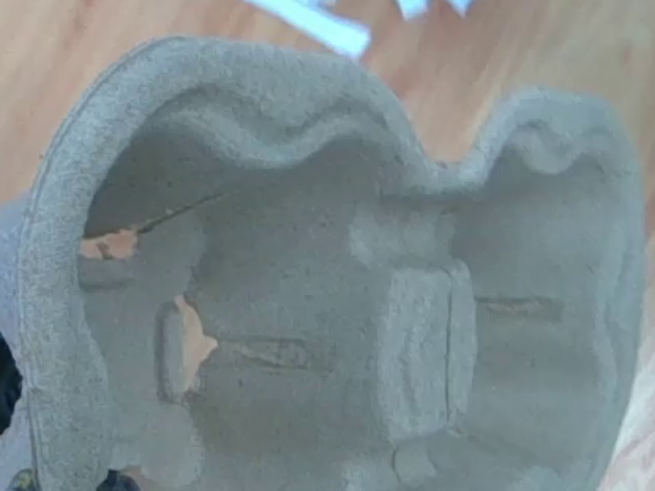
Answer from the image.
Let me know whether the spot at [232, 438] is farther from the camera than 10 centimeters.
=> Yes
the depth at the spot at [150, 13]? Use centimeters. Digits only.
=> 58.4
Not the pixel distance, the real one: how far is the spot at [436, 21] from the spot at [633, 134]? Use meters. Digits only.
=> 0.113
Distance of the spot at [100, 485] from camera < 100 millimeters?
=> No
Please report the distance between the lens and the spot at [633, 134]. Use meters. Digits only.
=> 0.555
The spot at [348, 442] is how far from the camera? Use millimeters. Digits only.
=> 192
